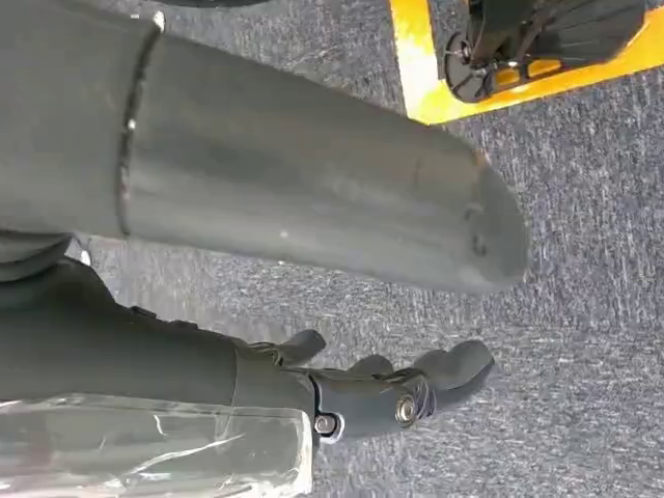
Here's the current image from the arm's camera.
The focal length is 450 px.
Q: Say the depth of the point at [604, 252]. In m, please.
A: 0.520 meters.
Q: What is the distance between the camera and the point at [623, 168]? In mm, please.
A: The point at [623, 168] sits about 493 millimeters away.
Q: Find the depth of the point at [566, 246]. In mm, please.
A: That's 547 millimeters.
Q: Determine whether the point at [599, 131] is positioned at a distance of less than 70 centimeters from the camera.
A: yes
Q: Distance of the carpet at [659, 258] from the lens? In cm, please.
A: The depth is 48.5 centimeters.
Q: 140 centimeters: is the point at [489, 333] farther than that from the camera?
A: no
